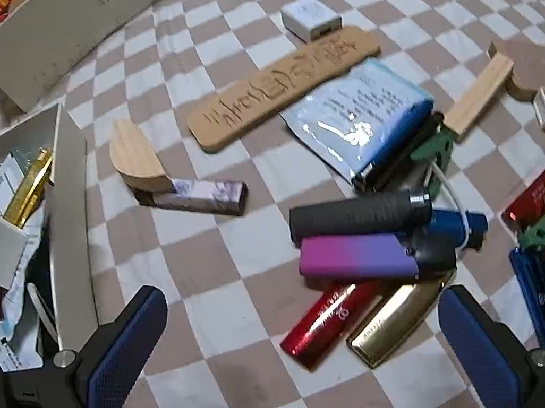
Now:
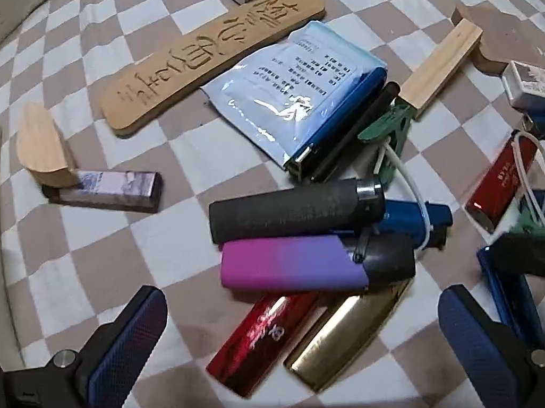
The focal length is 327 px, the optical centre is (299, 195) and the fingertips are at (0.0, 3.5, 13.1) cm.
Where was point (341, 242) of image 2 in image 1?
[398, 239]
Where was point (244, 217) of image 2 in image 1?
[317, 220]
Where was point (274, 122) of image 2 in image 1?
[342, 145]
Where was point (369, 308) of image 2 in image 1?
[419, 295]
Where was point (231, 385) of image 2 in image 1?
[300, 359]
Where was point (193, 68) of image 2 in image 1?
[270, 97]
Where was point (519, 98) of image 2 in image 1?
out of view
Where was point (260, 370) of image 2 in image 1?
[326, 346]
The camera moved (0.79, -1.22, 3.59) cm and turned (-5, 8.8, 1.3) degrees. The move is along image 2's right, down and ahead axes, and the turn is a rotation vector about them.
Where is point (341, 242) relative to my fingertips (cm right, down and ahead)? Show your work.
In image 1: (398, 239)
Lens distortion: small
Without the rotation = (398, 239) rotated by (5, -8.8, -1.3) degrees = (345, 208)
Shift in y = 208 - 242 = -34 px
Pixels from centre = 208 - 195 = 13 px
Depth = (focal length * move down - pixels from centre * move ahead) / shift = (327 * (-1.22) - 13 * 3.59) / (-34) = (-398.94 - 46.67) / (-34) = -445.61 / (-34) = 13.1 cm
Right of the camera = (x - centre x) * depth / focal length = (341 - 299) * 13.1 / 327 = 1.7 cm
Down from the camera = (y - centre y) * depth / focal length = (242 - 195) * 13.1 / 327 = 1.9 cm
Offset = (right, down, depth) - fingertips = (1.7, 1.9, 13.1) - (0.0, 3.5, 13.1) = (1.7, -1.6, 0.0) cm
Between the fingers? maybe
